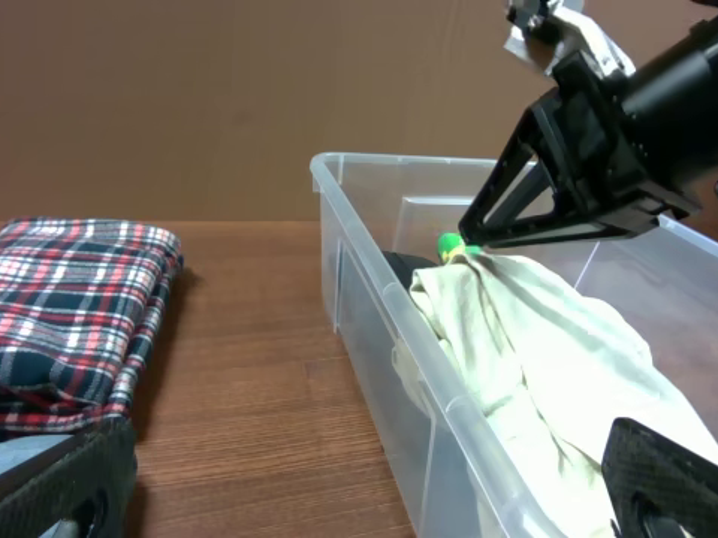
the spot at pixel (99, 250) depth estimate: 39.0 cm
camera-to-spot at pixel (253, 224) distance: 60.2 cm
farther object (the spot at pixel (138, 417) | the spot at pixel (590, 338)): The spot at pixel (138, 417)
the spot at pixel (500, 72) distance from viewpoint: 59.2 cm
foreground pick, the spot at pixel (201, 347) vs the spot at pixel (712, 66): The spot at pixel (712, 66)
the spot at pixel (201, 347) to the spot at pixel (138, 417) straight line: 7.9 cm
